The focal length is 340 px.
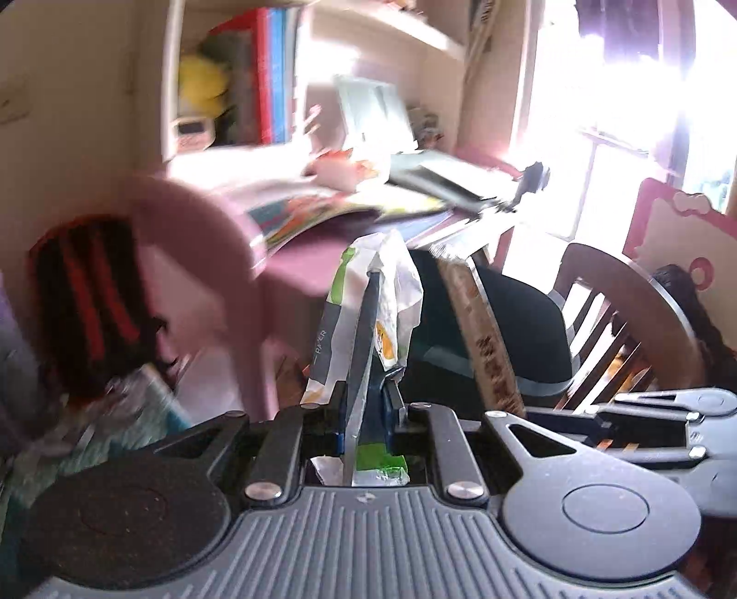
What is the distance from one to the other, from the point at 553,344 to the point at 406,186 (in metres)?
0.462

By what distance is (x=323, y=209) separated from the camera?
16.63 inches

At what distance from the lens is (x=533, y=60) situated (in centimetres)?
101.2

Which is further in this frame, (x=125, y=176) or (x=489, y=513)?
(x=125, y=176)

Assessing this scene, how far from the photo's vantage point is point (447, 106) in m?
1.174

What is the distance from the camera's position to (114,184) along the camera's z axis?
0.549 m

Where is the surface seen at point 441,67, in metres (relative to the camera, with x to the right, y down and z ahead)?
(0.301, -0.942, 1.104)

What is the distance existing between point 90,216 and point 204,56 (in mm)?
380

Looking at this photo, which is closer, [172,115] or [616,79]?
[172,115]

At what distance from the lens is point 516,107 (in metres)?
1.109

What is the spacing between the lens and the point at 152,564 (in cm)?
3.5

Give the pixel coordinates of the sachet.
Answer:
(484, 332)

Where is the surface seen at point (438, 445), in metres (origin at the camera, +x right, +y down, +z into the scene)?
(0.017, 0.033, 0.076)

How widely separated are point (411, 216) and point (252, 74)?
401 millimetres

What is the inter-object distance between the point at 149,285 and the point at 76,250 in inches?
7.62

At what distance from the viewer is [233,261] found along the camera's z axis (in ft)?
1.137

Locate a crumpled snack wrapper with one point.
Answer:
(391, 294)

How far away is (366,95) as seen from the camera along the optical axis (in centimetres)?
85.9

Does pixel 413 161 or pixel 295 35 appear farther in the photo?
pixel 413 161
